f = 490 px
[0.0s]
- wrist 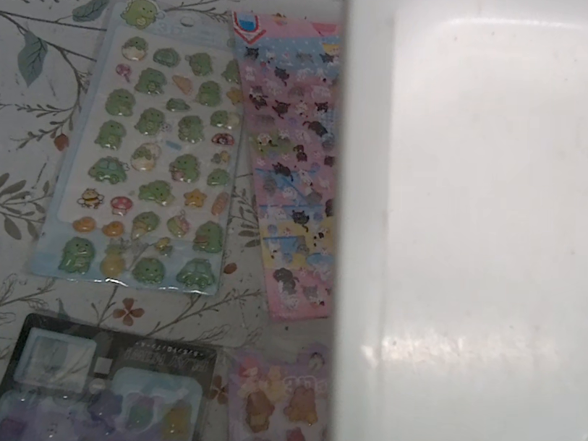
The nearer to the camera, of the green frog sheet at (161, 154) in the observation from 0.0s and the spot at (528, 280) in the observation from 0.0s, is the spot at (528, 280) in the observation from 0.0s.
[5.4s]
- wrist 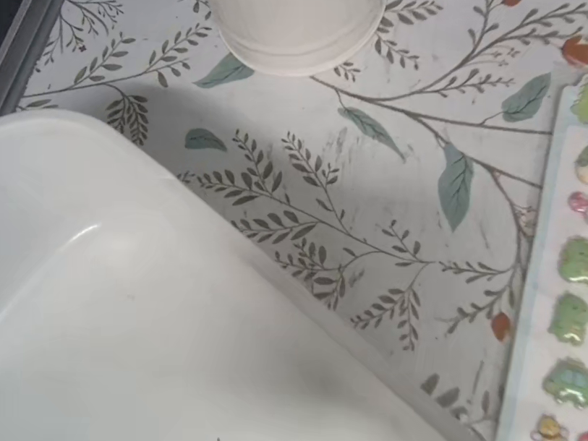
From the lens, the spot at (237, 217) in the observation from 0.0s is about 30.0 centimeters away.
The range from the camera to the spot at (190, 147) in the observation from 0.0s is 31.6 centimeters.
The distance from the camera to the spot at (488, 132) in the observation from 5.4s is 21.9 centimeters.
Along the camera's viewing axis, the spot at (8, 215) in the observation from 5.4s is 22.0 centimeters out.
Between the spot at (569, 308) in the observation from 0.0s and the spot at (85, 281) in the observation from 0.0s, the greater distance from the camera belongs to the spot at (85, 281) in the observation from 0.0s.
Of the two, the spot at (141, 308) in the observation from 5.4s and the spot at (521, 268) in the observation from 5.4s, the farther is the spot at (141, 308) in the observation from 5.4s.
